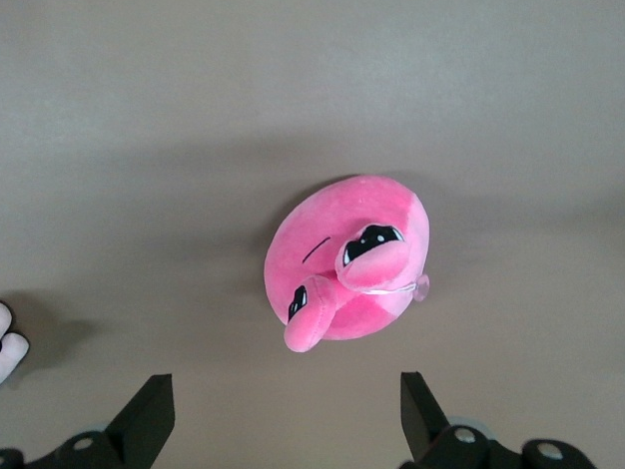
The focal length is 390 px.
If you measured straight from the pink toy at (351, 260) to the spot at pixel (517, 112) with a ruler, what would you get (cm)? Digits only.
27.6
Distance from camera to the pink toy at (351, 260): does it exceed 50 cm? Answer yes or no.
no
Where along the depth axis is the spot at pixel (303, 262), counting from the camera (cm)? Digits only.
36.5
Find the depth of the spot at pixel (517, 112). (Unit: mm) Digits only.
417
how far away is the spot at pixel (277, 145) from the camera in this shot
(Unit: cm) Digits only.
44.1
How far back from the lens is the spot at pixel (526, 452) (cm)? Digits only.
9.6
